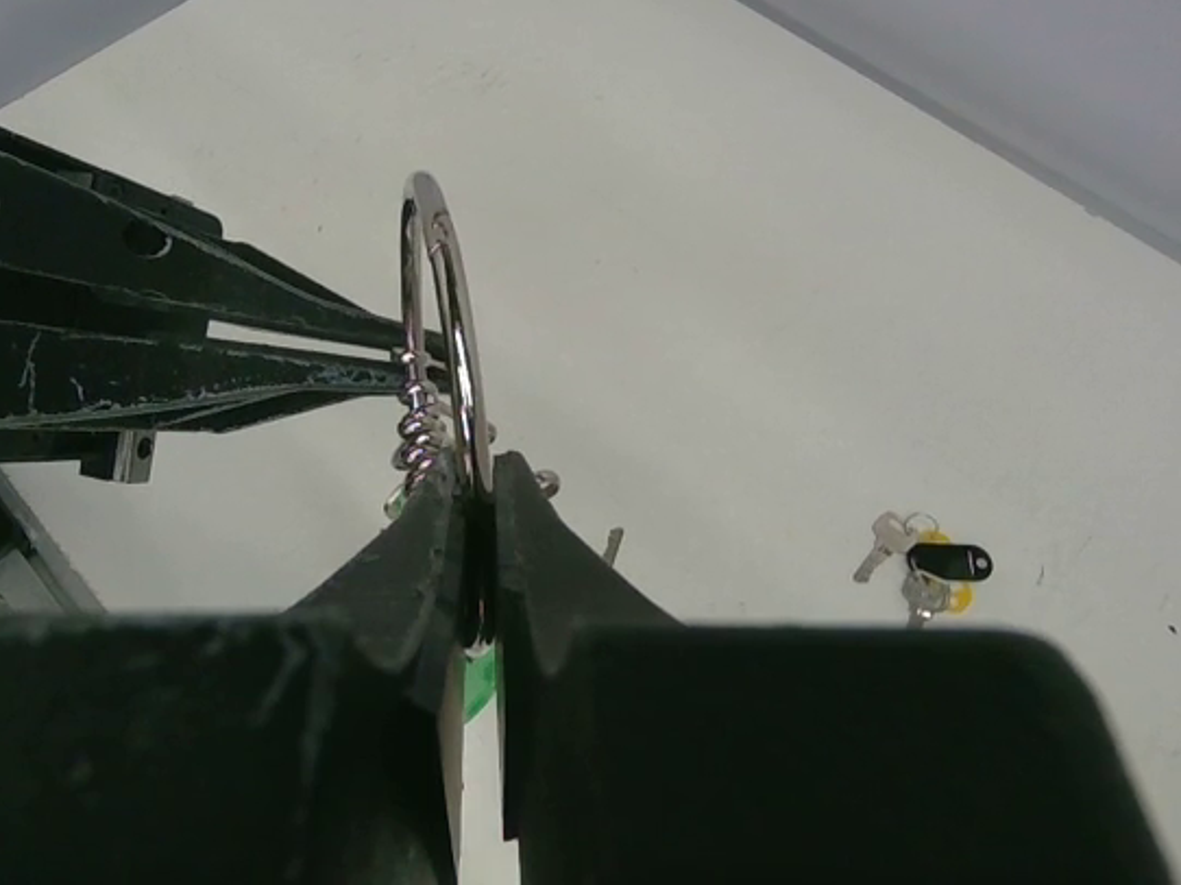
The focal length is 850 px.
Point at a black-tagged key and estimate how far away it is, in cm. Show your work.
Position in the image: (959, 563)
Opposite edges: (909, 562), (992, 562)
Apparent span = 992 - 909 = 83 px
Physical span ≈ 5.0 cm
Depth = focal length · physical span / apparent span = 850 · 5.0 / 83 = 51.2 cm
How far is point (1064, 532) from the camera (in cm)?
52.3
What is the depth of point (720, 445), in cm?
55.4
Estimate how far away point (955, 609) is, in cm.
49.8
